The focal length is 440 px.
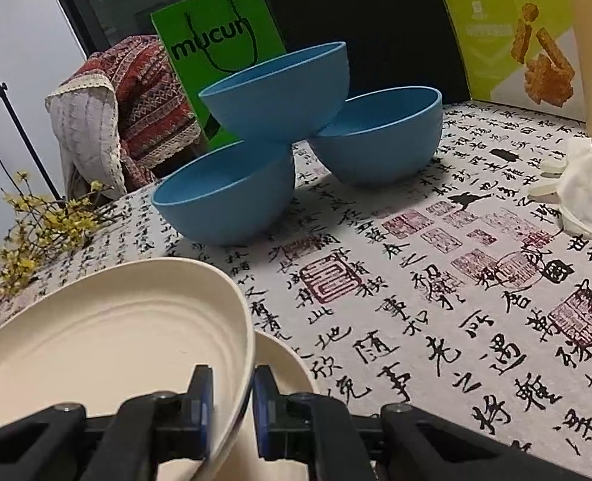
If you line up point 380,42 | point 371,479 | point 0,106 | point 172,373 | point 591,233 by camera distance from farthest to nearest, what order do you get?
point 0,106
point 380,42
point 591,233
point 172,373
point 371,479

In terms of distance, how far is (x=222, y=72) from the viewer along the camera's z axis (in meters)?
0.644

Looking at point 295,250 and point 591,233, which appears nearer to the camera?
point 591,233

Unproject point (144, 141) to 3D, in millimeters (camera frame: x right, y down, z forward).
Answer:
(-425, -289, 1191)

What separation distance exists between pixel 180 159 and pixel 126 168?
1.024ft

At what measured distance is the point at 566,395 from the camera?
7.12 inches

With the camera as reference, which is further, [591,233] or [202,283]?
[591,233]

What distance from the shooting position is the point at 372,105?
50.4 cm

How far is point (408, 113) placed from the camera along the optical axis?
483 mm

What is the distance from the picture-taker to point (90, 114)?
1.065 meters

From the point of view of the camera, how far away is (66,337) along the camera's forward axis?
0.211 m

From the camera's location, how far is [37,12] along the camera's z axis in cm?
157.9

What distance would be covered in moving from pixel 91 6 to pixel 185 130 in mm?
1183

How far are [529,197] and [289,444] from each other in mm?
330

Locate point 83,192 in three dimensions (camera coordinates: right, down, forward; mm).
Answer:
(-671, -161, 1293)

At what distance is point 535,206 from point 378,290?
6.17 inches

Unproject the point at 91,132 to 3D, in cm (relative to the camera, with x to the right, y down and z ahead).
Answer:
(-53.1, -29.7, 106.2)

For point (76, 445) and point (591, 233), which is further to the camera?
point (591, 233)

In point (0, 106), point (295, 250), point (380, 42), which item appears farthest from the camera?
point (0, 106)

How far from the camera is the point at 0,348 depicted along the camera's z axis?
0.658 ft

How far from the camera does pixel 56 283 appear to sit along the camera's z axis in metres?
0.527

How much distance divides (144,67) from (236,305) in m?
1.159

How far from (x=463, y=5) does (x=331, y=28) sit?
206 millimetres
